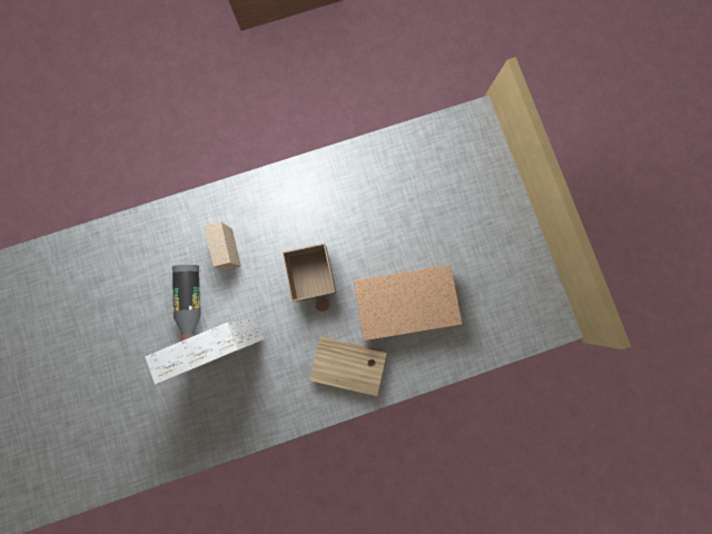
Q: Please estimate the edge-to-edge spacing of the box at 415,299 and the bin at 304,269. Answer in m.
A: 0.04m.
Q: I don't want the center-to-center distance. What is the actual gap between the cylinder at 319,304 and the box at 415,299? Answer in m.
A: 0.06m.
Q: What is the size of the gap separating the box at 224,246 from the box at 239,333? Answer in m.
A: 0.13m.
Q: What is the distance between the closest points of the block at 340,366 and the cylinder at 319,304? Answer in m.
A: 0.06m.
